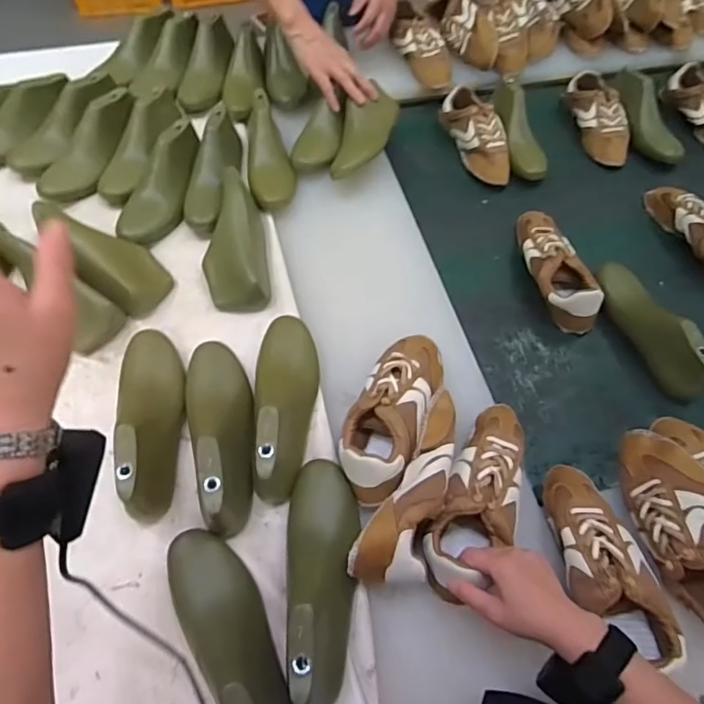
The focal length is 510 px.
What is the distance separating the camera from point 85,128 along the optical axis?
84.3 centimetres

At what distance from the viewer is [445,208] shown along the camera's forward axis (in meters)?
0.90

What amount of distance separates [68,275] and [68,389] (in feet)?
1.48

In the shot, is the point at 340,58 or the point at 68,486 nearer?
the point at 68,486

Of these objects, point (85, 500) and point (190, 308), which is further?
point (190, 308)

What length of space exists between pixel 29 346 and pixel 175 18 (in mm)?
1007

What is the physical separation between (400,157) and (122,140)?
488mm

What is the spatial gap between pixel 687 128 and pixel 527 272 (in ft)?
1.94

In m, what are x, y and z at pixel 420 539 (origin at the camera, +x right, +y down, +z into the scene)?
(0.074, 0.202, 0.551)

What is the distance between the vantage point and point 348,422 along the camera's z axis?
611mm

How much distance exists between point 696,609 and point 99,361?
30.60 inches

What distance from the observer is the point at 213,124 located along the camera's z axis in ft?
2.72

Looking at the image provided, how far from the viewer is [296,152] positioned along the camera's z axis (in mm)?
915

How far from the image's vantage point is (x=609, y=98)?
40.28 inches

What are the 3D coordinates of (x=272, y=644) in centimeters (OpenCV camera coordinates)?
(-8.2, 30.0, 52.3)

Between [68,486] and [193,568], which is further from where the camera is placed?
[193,568]

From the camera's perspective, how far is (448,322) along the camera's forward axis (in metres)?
0.76

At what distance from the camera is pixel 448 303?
2.529ft

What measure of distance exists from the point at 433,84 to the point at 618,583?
97.4cm

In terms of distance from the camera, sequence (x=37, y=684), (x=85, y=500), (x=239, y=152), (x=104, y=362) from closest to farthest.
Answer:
(x=37, y=684) < (x=85, y=500) < (x=104, y=362) < (x=239, y=152)

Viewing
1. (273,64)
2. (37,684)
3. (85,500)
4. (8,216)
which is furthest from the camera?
(273,64)

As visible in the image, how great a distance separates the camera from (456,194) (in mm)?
937

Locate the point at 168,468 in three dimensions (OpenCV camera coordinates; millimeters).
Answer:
(-218, 138, 605)
